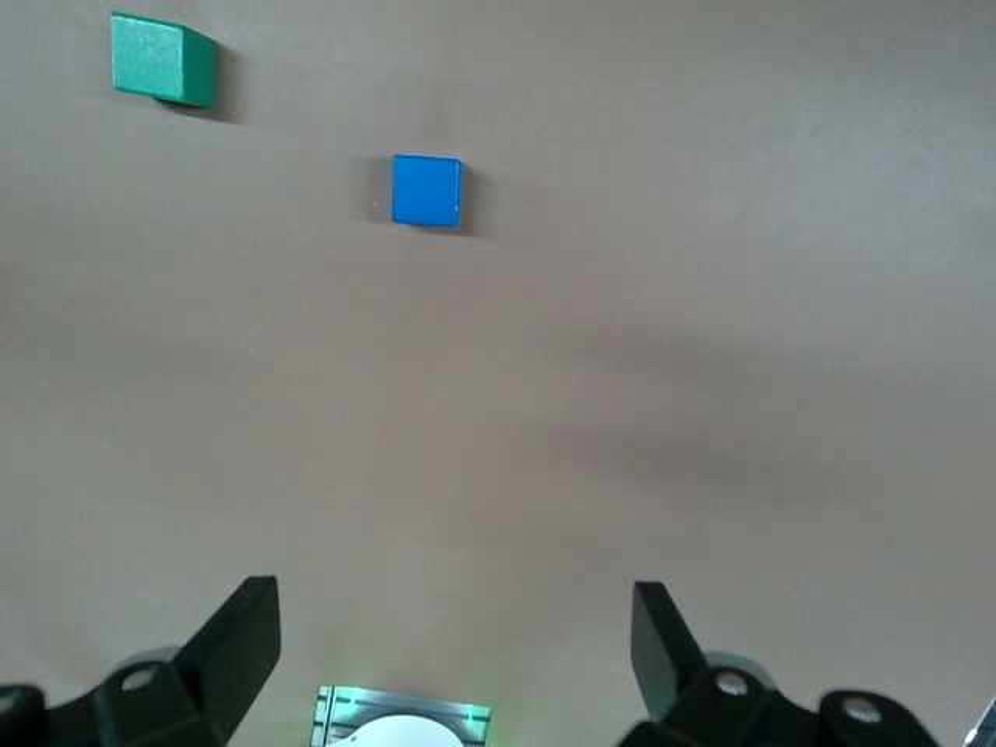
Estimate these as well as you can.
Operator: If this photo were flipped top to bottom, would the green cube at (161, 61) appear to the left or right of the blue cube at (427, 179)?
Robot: Left.
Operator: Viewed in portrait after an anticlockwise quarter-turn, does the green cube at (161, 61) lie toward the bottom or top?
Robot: Bottom.
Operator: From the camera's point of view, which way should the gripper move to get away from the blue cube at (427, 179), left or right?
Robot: Right.
